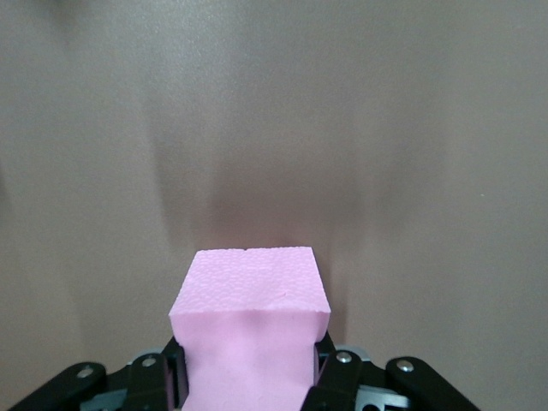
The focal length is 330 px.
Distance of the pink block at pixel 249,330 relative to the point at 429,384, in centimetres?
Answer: 6
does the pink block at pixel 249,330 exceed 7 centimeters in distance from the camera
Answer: yes
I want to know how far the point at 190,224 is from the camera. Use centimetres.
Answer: 17
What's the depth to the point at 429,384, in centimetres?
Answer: 10
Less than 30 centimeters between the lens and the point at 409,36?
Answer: yes
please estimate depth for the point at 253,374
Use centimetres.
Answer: 13
